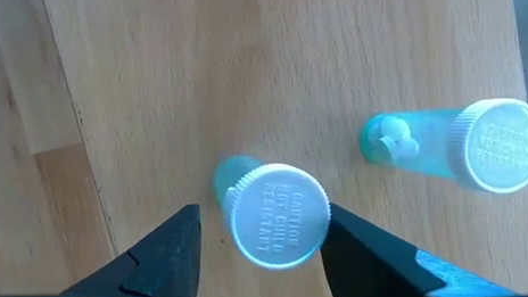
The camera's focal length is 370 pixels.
Q1. If you rotated the image a full 360 degrees, which side of the teal medicine bottle at (477, 145) would the white cap at (277, 201) be on, left or right?
A1. left

Q2. If I draw an arrow from the teal medicine bottle at (477, 145) to the gripper, does it point left or right?
A2. left

